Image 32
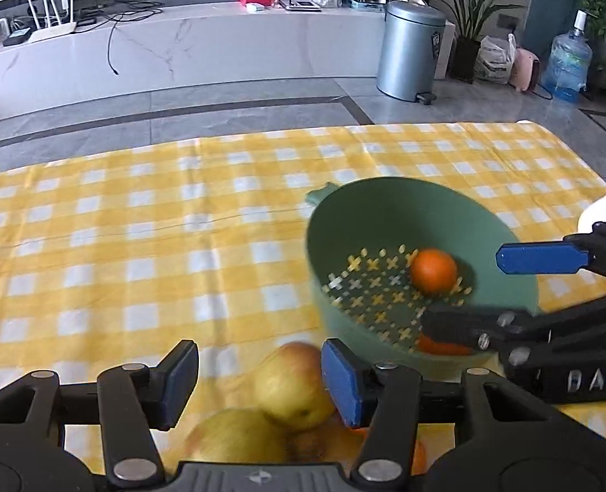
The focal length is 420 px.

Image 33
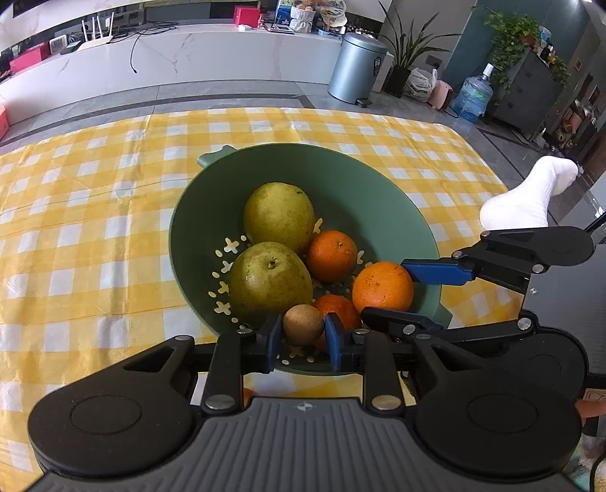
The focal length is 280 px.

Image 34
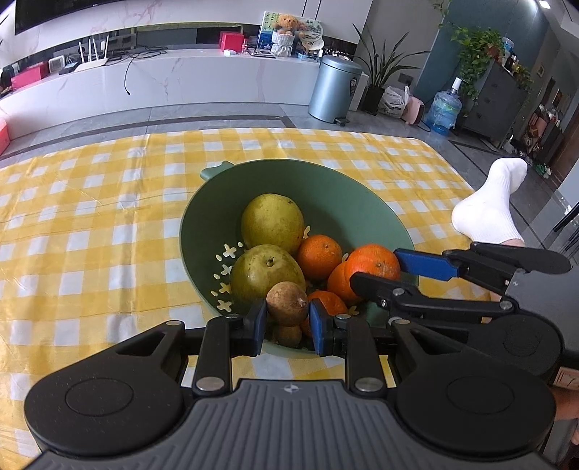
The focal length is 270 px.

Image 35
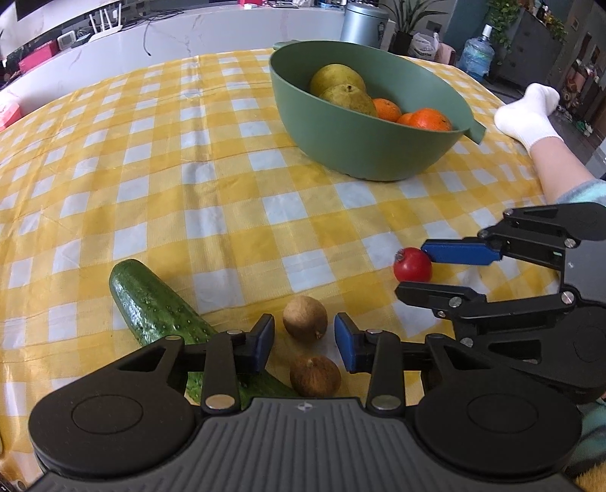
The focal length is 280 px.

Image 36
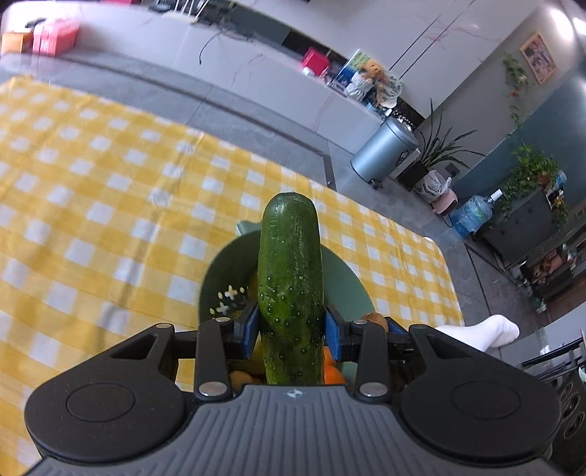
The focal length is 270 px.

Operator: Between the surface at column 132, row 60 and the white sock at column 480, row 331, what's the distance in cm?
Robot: 189.6
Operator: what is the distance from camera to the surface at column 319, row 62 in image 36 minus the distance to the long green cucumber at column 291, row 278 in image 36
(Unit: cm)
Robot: 126.1
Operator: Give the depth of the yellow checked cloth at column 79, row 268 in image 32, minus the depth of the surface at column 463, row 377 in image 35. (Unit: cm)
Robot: 30.8
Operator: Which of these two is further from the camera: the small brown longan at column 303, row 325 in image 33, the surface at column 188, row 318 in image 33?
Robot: surface at column 188, row 318 in image 33
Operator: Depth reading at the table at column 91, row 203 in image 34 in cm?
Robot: 27.7
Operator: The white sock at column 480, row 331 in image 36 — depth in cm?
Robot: 39.3
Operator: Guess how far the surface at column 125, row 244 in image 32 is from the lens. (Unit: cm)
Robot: 40.0
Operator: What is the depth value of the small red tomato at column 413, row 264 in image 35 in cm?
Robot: 17.6
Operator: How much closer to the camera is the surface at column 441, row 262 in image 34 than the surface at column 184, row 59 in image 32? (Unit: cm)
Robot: 133.1
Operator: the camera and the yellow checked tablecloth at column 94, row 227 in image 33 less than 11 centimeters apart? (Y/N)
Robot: N
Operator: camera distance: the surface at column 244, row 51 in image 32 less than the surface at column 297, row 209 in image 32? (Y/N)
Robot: N
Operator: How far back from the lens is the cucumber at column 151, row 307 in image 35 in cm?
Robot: 13.2
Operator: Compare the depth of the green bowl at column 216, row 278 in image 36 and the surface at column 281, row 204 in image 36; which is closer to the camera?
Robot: surface at column 281, row 204 in image 36
